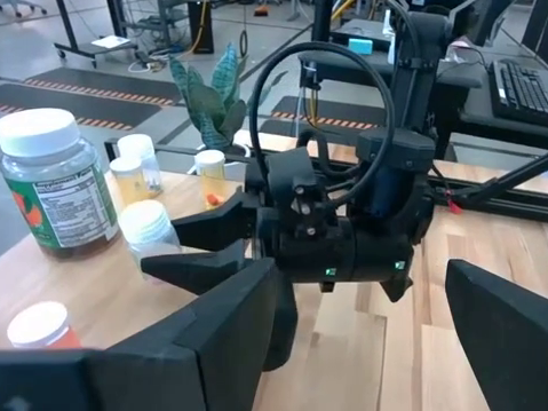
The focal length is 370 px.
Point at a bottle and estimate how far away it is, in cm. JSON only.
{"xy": [49, 159], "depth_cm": 26.7}
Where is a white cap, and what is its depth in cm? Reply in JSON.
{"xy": [37, 132], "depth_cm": 26.0}
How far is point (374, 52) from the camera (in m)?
0.96
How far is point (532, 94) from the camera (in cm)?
95.0
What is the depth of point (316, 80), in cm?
100.2
